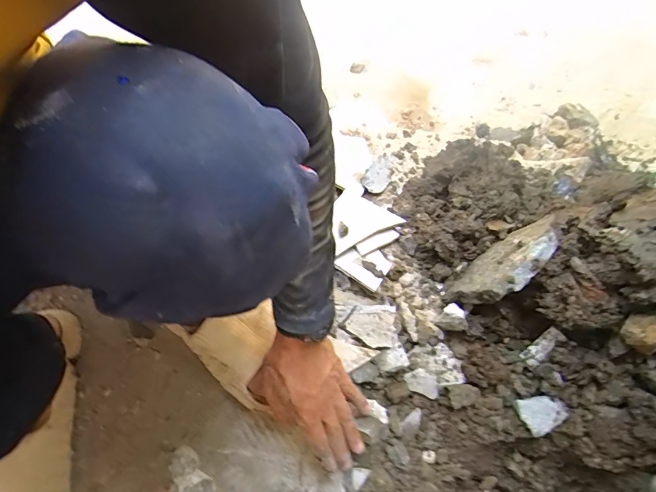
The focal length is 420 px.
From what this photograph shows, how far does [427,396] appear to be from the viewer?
59.2cm

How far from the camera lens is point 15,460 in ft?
1.476

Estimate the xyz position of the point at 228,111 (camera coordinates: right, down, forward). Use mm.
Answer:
(-41, -55, 170)

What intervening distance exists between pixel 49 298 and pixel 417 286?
542 mm

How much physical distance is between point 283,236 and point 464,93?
118.4cm

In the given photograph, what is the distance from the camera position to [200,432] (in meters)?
0.530

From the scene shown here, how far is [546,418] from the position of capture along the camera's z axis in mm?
589

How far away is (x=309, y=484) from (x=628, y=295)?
0.473 m

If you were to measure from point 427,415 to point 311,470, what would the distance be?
0.616 feet

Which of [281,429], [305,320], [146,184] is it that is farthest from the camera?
[281,429]

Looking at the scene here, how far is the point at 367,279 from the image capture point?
0.622 metres

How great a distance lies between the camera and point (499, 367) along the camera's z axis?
0.600m

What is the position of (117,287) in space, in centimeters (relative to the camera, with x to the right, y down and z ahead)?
(-9.9, 1.9, 19.6)

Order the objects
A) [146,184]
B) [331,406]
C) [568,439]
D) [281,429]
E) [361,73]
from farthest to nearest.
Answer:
1. [361,73]
2. [568,439]
3. [281,429]
4. [331,406]
5. [146,184]

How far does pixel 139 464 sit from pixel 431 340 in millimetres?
422

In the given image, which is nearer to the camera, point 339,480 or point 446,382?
point 339,480

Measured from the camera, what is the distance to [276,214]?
0.181 metres

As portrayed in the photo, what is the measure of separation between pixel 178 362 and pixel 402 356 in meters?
0.307

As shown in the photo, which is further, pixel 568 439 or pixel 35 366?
pixel 568 439

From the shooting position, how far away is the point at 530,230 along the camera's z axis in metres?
0.621

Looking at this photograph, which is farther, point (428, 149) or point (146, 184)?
point (428, 149)

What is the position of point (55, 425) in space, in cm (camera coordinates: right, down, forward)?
(-32.3, 21.3, 49.4)

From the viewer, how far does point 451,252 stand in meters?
0.638
